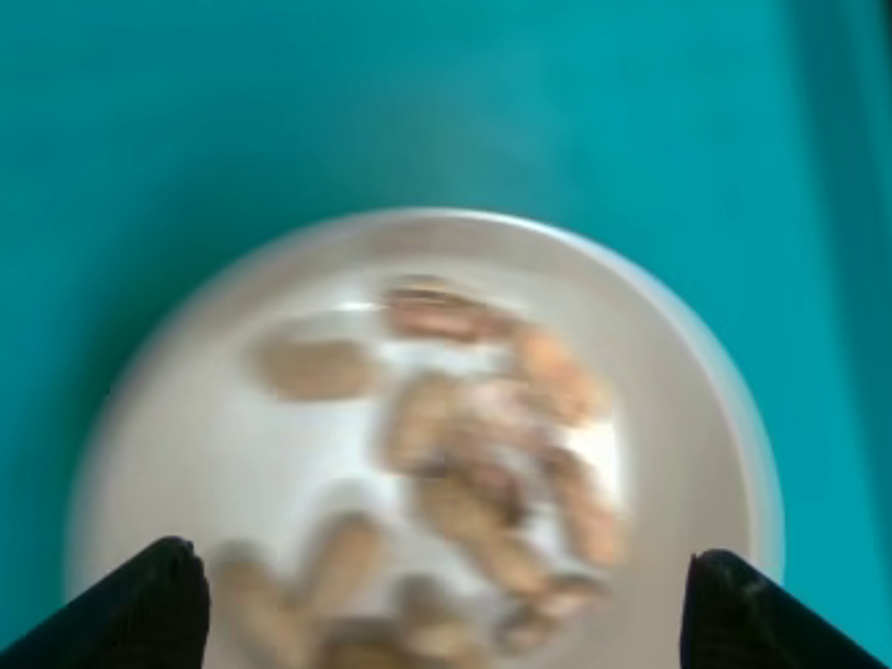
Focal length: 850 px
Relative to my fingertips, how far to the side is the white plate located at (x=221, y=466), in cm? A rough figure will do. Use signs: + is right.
-5
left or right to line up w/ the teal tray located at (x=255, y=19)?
left
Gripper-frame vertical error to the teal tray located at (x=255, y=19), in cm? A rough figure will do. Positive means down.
-4
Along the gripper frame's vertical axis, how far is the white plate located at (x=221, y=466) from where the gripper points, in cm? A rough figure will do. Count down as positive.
4
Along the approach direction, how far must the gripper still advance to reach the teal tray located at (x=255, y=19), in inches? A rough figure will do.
5
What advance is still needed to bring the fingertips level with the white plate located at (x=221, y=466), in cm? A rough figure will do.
8
